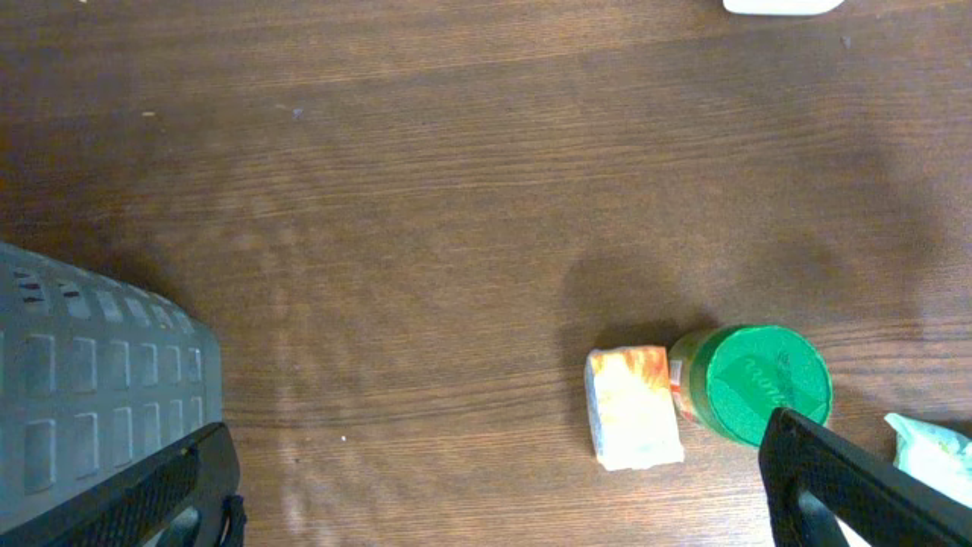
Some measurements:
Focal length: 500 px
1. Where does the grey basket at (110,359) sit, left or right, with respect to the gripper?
Left.
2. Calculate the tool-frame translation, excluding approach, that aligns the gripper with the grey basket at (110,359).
18.5 cm left, then 7.1 cm down.
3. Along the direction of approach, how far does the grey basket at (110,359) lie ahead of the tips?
Approx. 12.6 cm.
